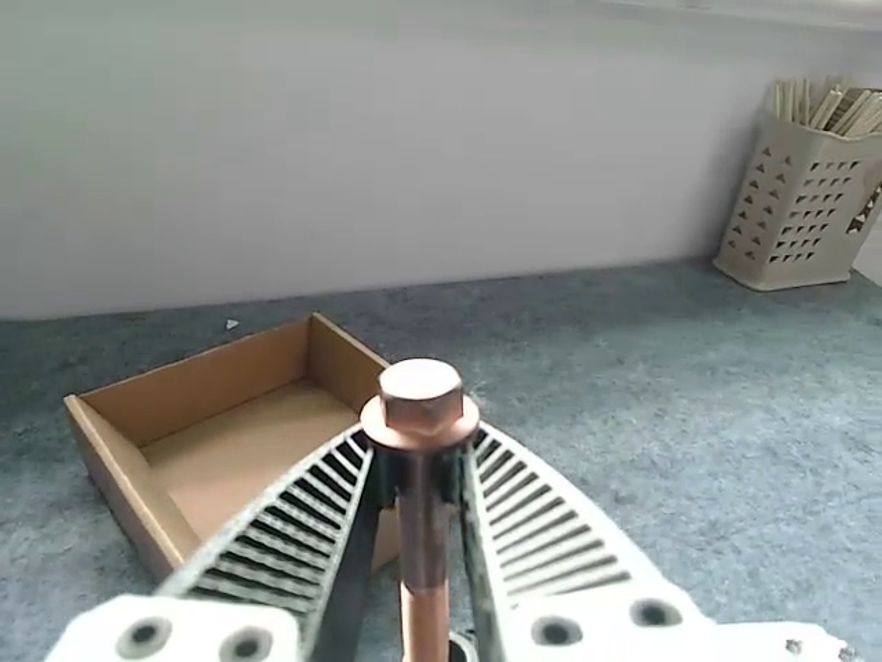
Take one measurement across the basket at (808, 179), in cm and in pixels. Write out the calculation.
True size: about 15.8 cm
Edge pixels: (778, 289), (832, 134)
Apparent size = sqrt((832 - 778)^2 + (289 - 134)^2) = 164 px
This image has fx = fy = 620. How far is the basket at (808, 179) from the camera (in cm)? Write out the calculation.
Depth = focal length * true size / apparent size = 620 * 15.8 / 164 = 59.7 cm
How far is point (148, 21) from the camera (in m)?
0.377
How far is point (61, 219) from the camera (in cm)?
42.3
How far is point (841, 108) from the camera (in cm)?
56.9
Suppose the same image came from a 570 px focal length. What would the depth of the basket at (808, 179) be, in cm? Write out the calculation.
Depth = focal length * true size / apparent size = 570 * 15.8 / 164 = 54.9 cm
